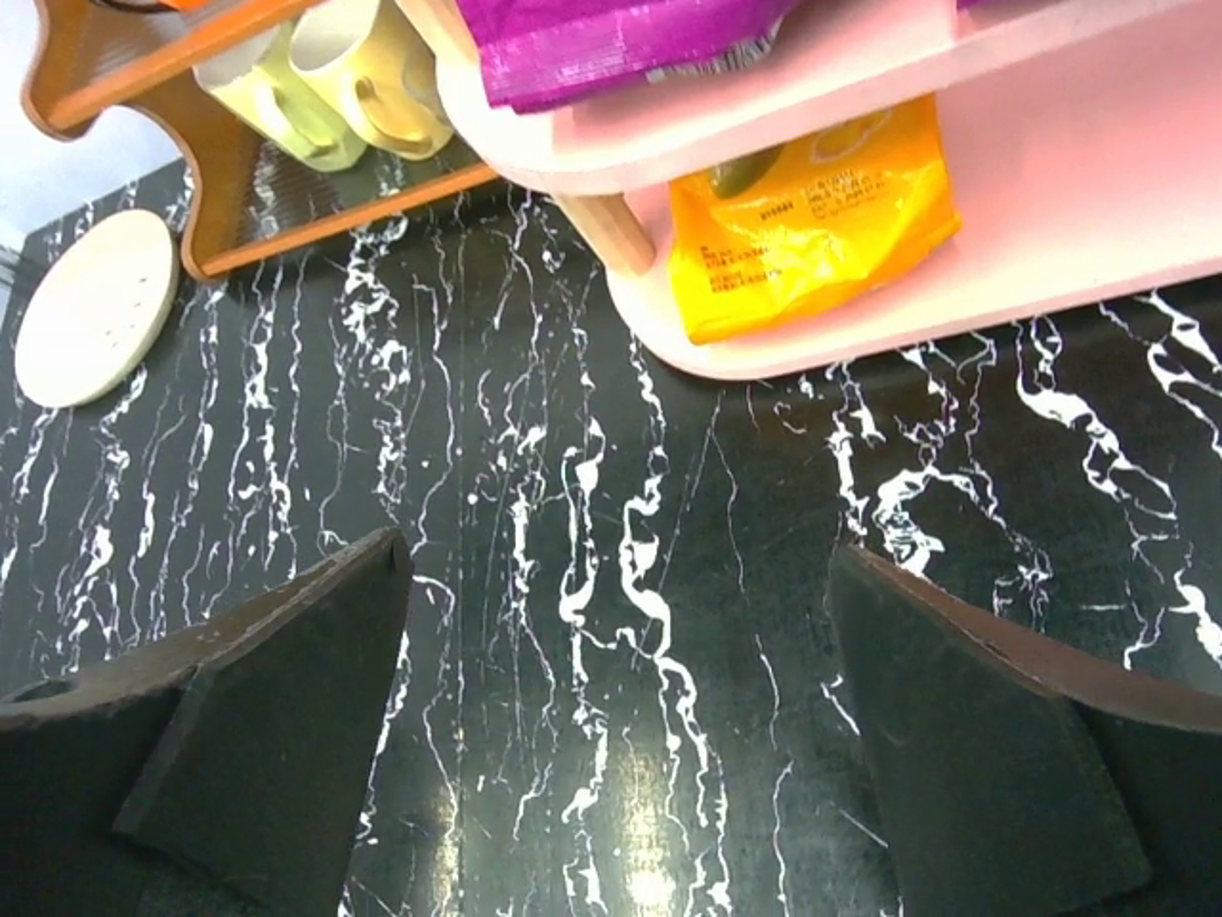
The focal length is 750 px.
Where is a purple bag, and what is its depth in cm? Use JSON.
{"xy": [548, 52], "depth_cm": 21.1}
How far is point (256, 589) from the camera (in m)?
0.52
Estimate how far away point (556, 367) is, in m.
0.47
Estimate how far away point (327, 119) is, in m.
0.56
